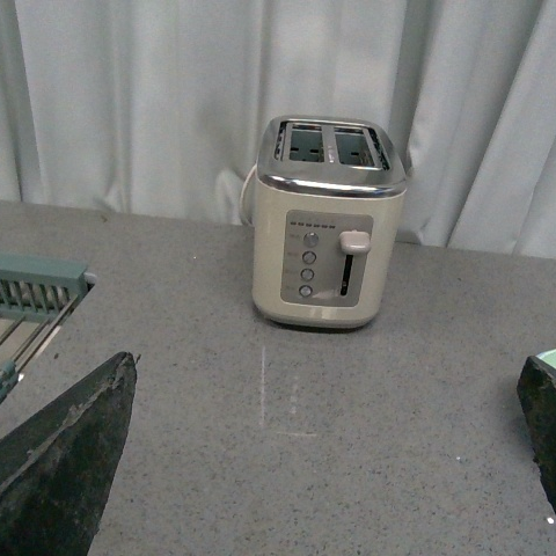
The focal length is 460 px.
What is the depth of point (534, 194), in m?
0.667
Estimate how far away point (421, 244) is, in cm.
72.6
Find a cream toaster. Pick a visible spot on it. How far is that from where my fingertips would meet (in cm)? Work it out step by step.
Where the fingertips would meet: pixel (326, 368), depth ~ 10.2 cm
Cream toaster: pixel (330, 174), depth ~ 44.4 cm
Ahead = object depth - fingertip depth = 44.4 - 10.2 = 34.2 cm
Right of the fingertips ~ 3.9 cm
Down from the fingertips ~ -12.4 cm
Total distance = sqrt(ahead**2 + right**2 + down**2) = sqrt(34.2**2 + 3.9**2 + (-12.4)**2) = 36.6 cm
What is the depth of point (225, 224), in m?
0.751
